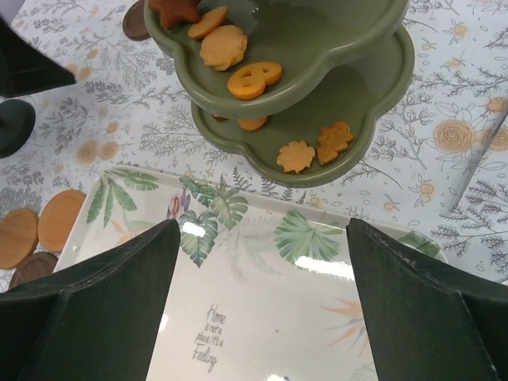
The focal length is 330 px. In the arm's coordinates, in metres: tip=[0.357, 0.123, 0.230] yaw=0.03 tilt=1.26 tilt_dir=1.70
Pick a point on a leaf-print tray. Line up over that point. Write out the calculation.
Leaf-print tray: at (262, 306)
Where the gripper would land: (325, 274)
Offset right in the picture ≈ -0.067 m
Offset up in the picture ≈ -0.031 m
Picture right, in the arm's axes = (cos(yaw), sin(yaw)) = (cos(0.03), sin(0.03)) = (1.000, 0.030)
Picture up, in the arm's axes = (-sin(yaw), cos(yaw)) = (-0.030, 1.000)
Move = offset right * picture right + offset up * picture up = -0.067 * (1.000, 0.030) + (-0.031) * (-0.030, 1.000) = (-0.066, -0.033) m
Goal = tip + move = (0.357, 0.123) + (-0.066, -0.033) = (0.291, 0.090) m
Distance to move = sqrt((-0.066)^2 + (-0.033)^2) = 0.074 m
Lined up already (within 0.02 m)? 0.074 >= 0.02, so no
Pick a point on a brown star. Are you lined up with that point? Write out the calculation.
Brown star: at (175, 5)
Where the gripper would land: (325, 274)
Offset right in the picture ≈ -0.102 m
Offset up in the picture ≈ 0.227 m
Picture right, in the arm's axes = (cos(yaw), sin(yaw)) = (cos(0.03), sin(0.03)) = (1.000, 0.030)
Picture up, in the arm's axes = (-sin(yaw), cos(yaw)) = (-0.030, 1.000)
Move = offset right * picture right + offset up * picture up = -0.102 * (1.000, 0.030) + 0.227 * (-0.030, 1.000) = (-0.109, 0.224) m
Goal = tip + move = (0.357, 0.123) + (-0.109, 0.224) = (0.248, 0.347) m
Distance to move = sqrt((-0.109)^2 + 0.224^2) = 0.249 m
Lined up (within 0.02 m)? 0.249 >= 0.02, so no
